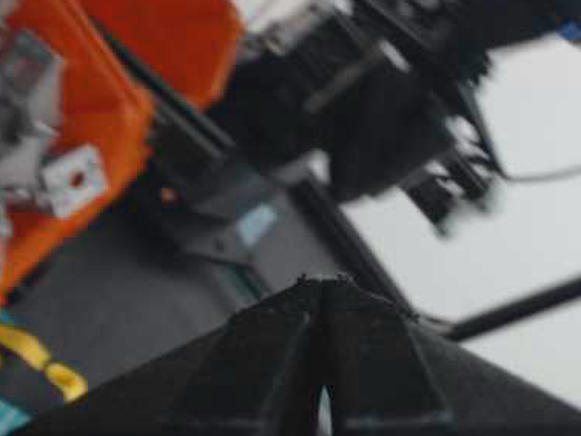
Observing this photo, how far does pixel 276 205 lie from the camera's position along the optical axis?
2.993 feet

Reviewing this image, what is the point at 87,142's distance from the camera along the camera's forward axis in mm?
390

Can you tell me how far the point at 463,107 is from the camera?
496 millimetres

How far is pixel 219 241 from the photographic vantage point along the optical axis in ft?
2.71

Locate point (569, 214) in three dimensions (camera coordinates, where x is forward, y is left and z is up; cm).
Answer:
(140.5, -40.4, 0.5)

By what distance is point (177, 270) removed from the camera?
802 millimetres

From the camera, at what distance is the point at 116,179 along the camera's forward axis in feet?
1.33

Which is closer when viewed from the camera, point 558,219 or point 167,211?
point 167,211

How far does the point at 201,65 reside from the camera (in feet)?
1.57

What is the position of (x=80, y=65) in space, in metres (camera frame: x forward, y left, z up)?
(0.377, 0.079, 0.058)

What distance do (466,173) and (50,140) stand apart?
0.23 meters

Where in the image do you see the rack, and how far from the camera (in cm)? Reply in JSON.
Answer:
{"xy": [130, 124], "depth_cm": 38.6}

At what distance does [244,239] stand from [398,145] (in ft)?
1.25

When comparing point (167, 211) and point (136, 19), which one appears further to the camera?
point (167, 211)

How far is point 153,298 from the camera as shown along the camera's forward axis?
0.77m

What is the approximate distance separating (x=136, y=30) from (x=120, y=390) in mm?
420

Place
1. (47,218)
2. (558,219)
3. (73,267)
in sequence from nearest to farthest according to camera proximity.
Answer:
(47,218)
(73,267)
(558,219)
